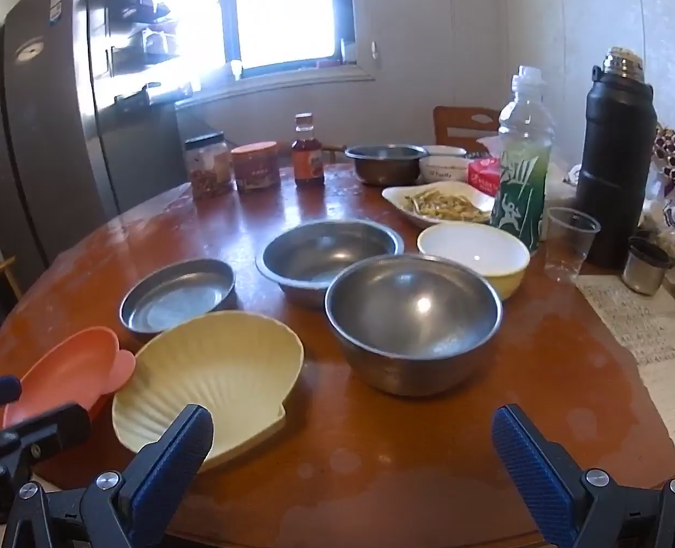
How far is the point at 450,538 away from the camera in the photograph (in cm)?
13.2

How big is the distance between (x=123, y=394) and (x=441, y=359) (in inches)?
9.04

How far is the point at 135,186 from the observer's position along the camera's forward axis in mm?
1095

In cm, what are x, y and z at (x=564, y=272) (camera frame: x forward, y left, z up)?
(32.3, -26.0, 0.8)

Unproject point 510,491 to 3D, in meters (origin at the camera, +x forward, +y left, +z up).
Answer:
(0.148, -0.103, -0.128)

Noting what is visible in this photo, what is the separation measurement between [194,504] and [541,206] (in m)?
0.44

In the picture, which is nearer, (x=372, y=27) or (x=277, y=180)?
(x=277, y=180)

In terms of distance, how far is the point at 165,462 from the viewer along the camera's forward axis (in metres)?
0.07

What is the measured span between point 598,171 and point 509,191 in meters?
0.14

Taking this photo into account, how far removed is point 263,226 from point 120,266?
247 millimetres

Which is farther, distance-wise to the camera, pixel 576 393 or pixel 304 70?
pixel 304 70

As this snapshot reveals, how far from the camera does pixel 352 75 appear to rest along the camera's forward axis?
4.250ft

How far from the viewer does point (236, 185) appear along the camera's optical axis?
0.70 m

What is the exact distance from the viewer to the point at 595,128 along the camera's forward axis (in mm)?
298

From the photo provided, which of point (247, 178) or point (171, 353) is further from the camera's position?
point (247, 178)

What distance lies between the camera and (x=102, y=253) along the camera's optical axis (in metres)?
0.52

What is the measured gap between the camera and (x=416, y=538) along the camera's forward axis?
13.5 centimetres

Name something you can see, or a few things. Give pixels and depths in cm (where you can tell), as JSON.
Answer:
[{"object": "clear cup", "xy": [569, 251]}, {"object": "cream ceramic bowl", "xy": [475, 251], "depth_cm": 35.6}, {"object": "pink bowl", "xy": [69, 367], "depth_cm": 24.9}, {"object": "black thermos", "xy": [616, 155], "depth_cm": 28.2}, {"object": "round wooden table", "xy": [389, 471], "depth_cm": 17.5}, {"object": "shell bowl", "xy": [210, 373], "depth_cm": 25.0}]
